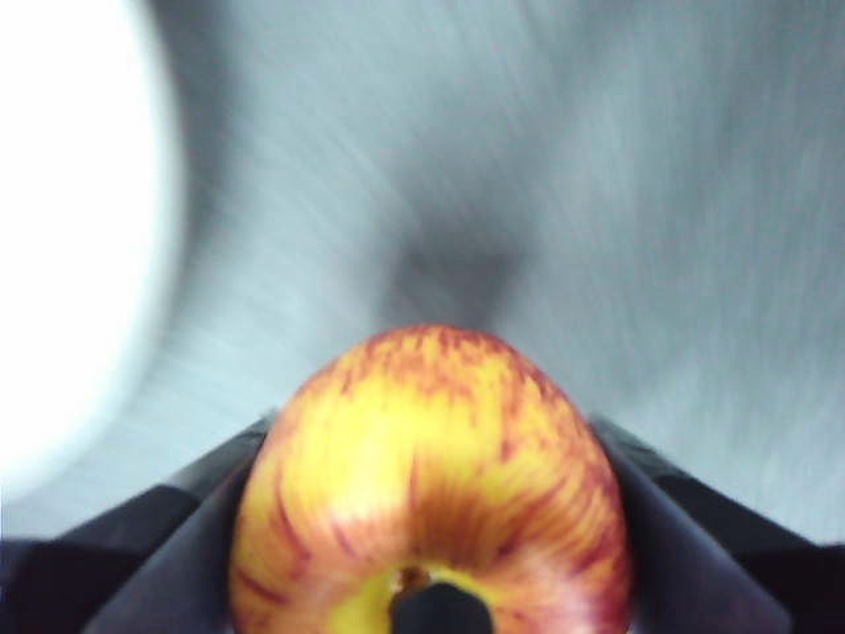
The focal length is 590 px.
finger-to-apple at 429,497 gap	5.3 cm
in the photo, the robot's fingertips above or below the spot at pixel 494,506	above
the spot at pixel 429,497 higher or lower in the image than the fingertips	lower
